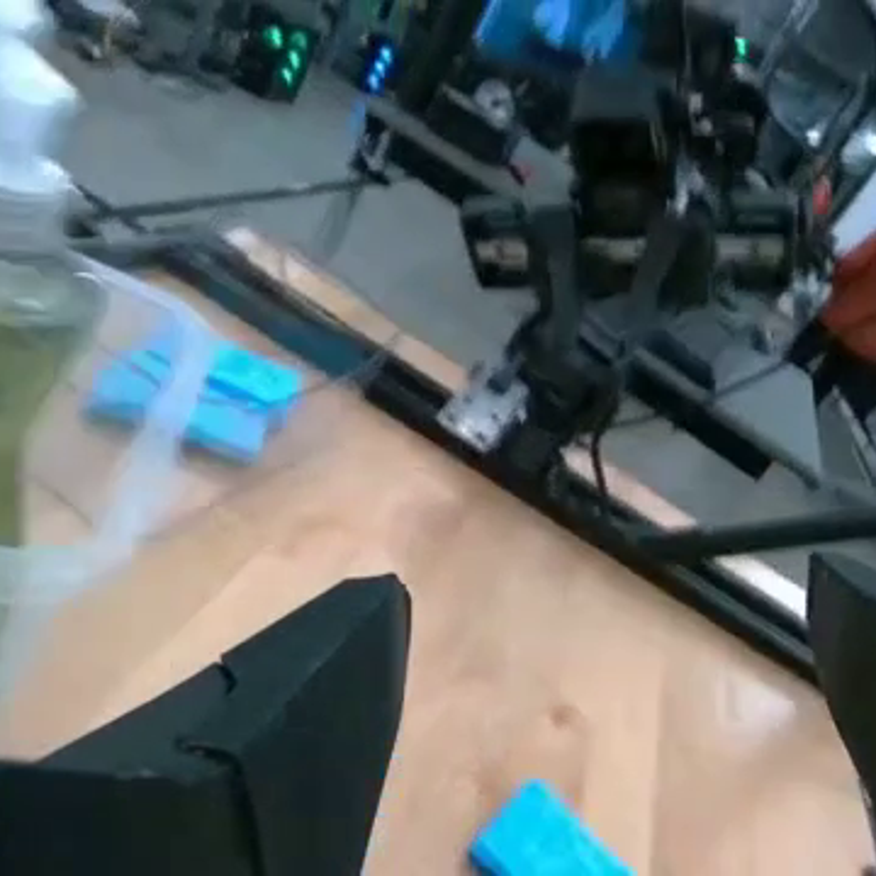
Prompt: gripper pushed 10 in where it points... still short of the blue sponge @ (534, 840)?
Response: No.

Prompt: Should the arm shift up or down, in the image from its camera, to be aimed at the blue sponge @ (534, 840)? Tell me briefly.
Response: Down, in the camera frame.

